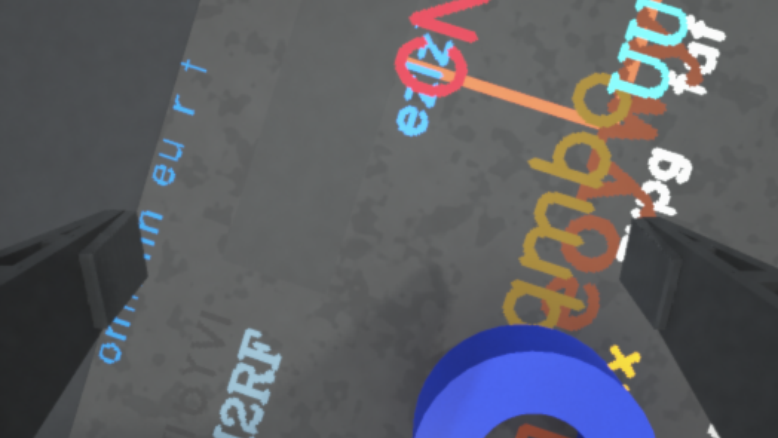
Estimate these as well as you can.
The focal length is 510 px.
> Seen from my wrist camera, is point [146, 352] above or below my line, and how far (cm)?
5.8 down
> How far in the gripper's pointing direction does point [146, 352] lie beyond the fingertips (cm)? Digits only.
4.0
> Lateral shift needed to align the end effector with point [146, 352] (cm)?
7.4 left
